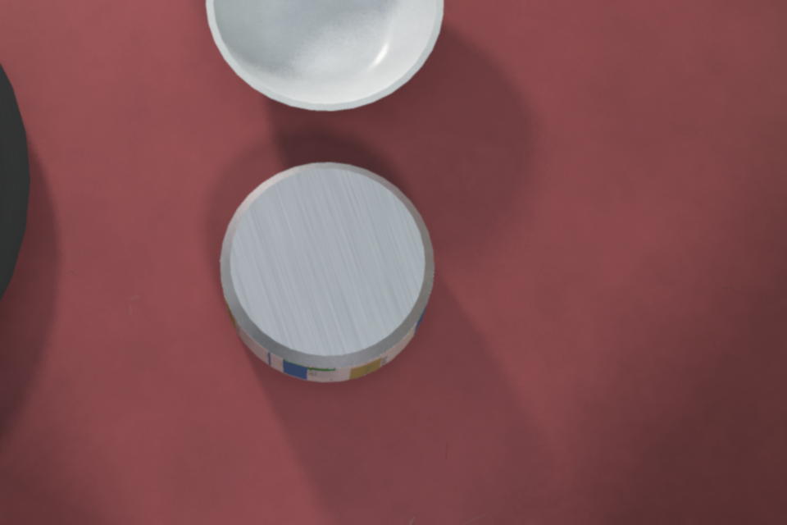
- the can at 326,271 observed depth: 65.2 cm
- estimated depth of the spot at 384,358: 66.1 cm
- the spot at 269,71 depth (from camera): 70.1 cm
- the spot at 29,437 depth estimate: 66.3 cm
